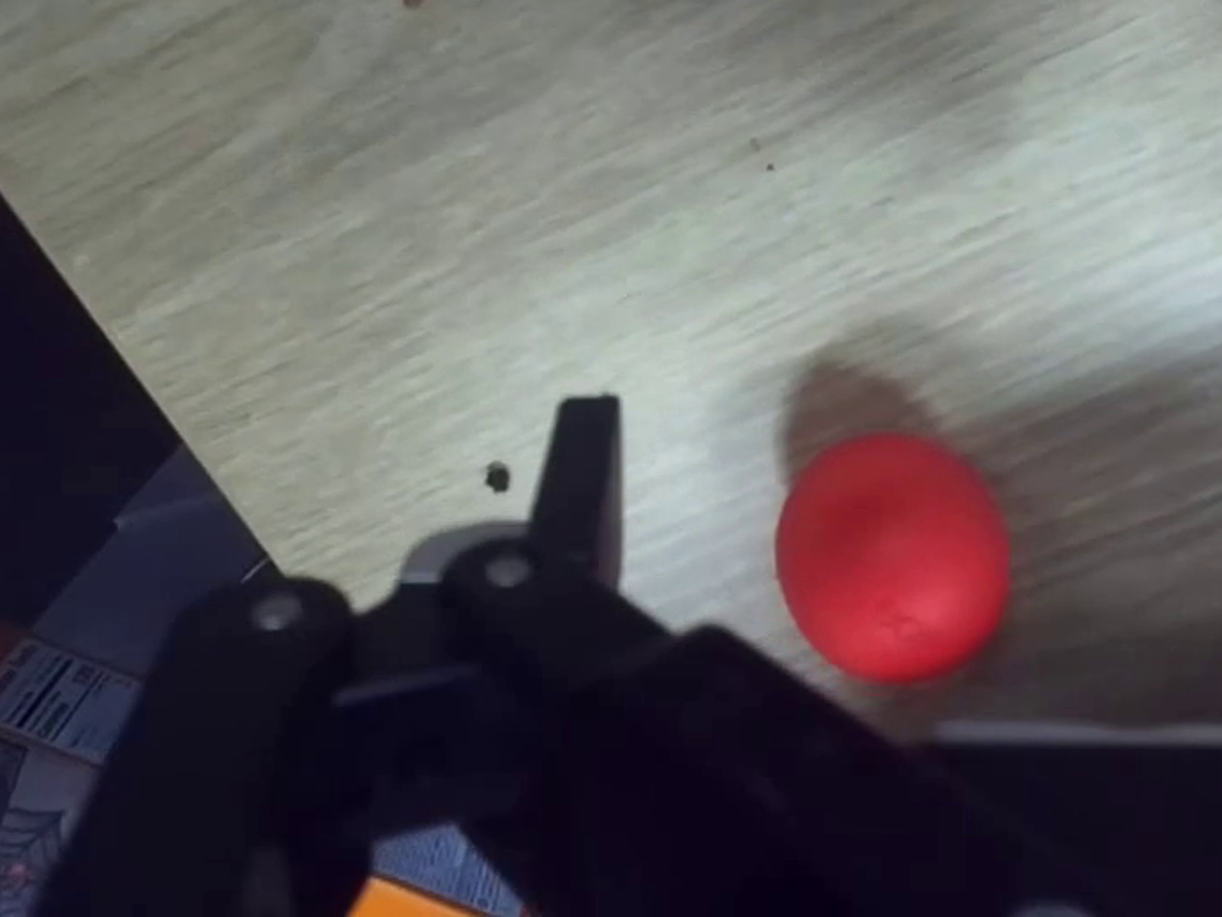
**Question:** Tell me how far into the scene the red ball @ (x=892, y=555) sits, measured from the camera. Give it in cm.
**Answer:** 20.6 centimeters

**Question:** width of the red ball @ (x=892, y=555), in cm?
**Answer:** 3.8 centimeters

